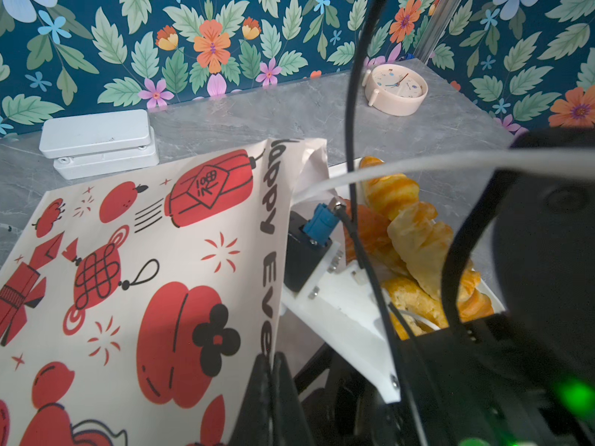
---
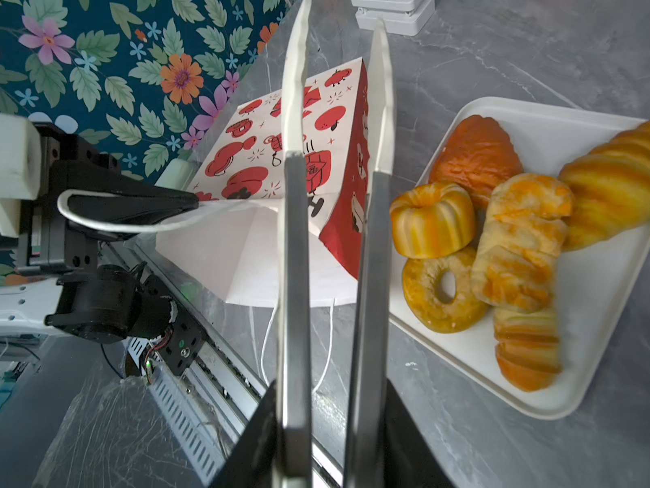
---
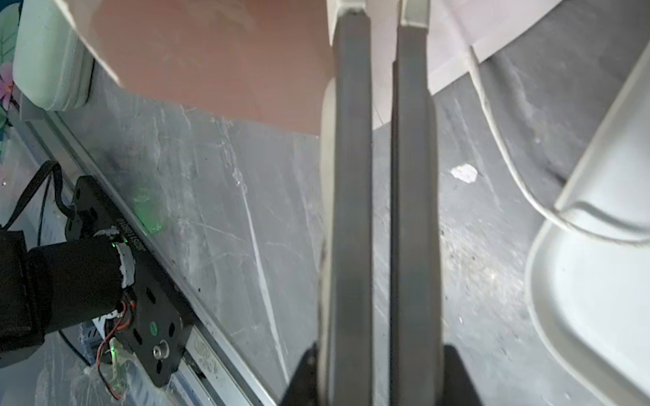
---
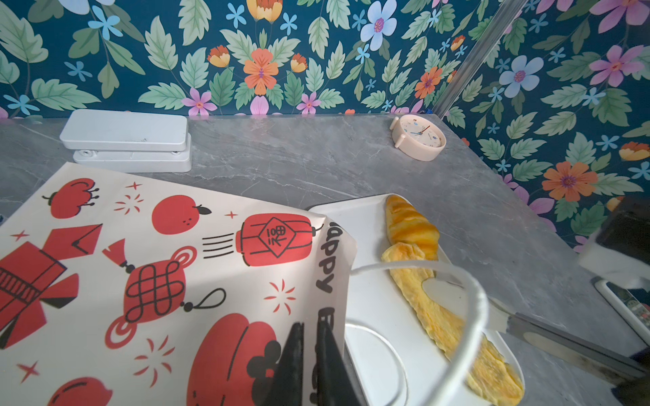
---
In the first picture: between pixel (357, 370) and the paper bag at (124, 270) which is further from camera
The paper bag at (124, 270).
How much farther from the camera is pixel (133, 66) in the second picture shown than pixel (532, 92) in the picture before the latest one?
0.388 metres.
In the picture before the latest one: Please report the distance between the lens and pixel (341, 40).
About 0.091 metres.
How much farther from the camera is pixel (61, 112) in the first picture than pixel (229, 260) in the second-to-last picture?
0.063 metres.
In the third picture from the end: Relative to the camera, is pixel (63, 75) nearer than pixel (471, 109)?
No.
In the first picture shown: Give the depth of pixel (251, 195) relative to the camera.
About 0.146 metres.
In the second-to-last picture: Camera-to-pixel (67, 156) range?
About 0.498 metres.
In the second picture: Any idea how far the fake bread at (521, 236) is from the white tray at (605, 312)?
About 0.120 metres.
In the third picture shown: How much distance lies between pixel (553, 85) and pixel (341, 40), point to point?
About 0.130 metres.
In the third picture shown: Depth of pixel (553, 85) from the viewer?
About 0.176 metres.
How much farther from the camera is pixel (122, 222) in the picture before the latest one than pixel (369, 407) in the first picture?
0.314 metres.
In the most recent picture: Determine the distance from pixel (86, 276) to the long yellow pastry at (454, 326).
About 0.373 metres.
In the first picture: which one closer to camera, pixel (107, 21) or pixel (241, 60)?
Pixel (107, 21).
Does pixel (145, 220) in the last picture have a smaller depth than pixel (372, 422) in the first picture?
No.
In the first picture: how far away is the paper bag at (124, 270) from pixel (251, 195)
About 0.096 metres.
